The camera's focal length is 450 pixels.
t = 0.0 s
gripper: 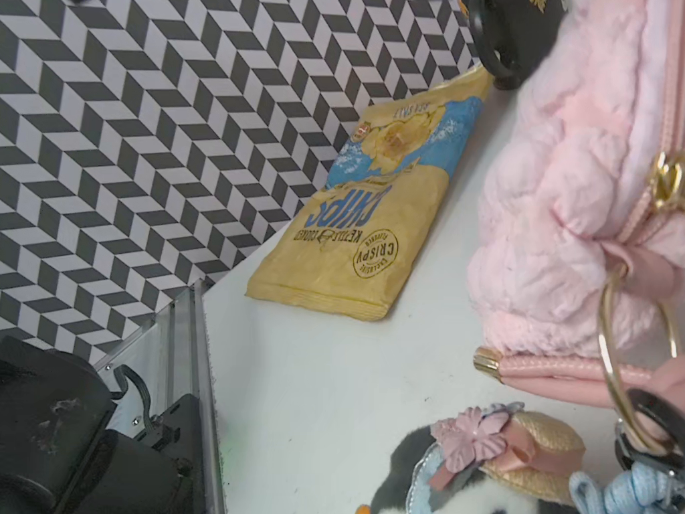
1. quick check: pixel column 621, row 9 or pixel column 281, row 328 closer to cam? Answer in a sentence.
Comparing how far pixel column 621, row 9 and pixel column 281, row 328 are from the camera, the nearer is pixel column 621, row 9.
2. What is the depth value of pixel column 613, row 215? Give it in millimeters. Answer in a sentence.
The image puts pixel column 613, row 215 at a depth of 118 millimeters.
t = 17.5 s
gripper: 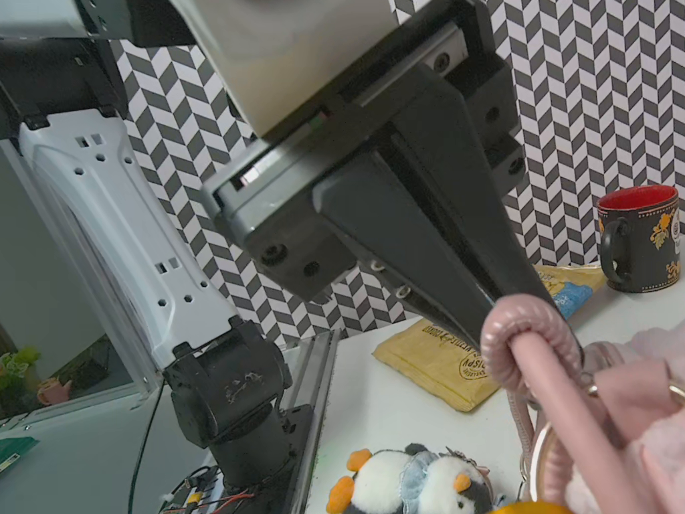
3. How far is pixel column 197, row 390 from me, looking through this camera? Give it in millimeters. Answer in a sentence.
The depth at pixel column 197, row 390 is 355 millimeters.
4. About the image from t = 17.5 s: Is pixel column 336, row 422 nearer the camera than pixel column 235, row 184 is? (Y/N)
N.
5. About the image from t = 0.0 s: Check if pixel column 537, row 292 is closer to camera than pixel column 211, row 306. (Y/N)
Y.
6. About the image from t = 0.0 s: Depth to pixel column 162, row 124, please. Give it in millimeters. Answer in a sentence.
The camera sees pixel column 162, row 124 at a depth of 545 millimeters.
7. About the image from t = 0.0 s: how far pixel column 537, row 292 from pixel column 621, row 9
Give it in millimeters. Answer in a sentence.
Going straight from pixel column 537, row 292 to pixel column 621, row 9 covers 80 millimeters.
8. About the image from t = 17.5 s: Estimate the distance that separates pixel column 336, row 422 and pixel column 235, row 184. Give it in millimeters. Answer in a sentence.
The estimated distance from pixel column 235, row 184 to pixel column 336, row 422 is 385 millimeters.
